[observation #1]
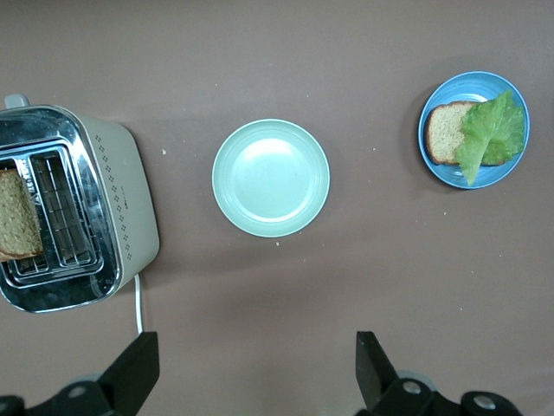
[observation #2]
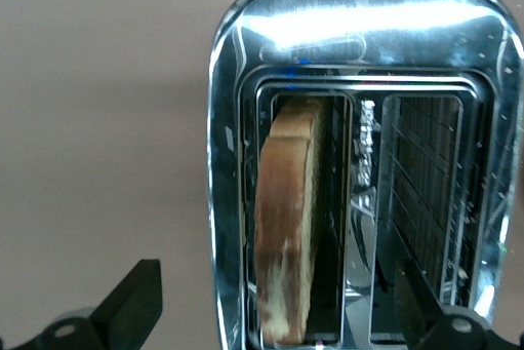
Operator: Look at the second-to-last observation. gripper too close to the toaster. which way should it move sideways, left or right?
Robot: right
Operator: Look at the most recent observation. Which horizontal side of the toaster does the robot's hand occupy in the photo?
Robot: left
